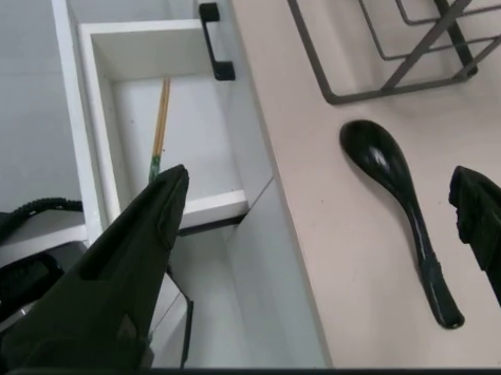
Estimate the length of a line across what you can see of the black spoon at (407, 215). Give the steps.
Actual size: about 16.1 cm
Edge pixels: (356, 121), (463, 317)
Size in pixels = sqrt((463 - 356)^2 + (317 - 121)^2) = 223 px
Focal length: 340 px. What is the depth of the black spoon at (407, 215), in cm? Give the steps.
Depth = focal length * actual size / size in pixels = 340 * 16.1 / 223 = 24.5 cm
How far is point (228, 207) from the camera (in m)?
0.52
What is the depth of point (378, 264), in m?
0.24
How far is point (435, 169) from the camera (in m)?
0.28
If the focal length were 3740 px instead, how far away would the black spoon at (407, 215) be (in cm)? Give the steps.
Depth = focal length * actual size / size in pixels = 3740 * 16.1 / 223 = 270.0 cm
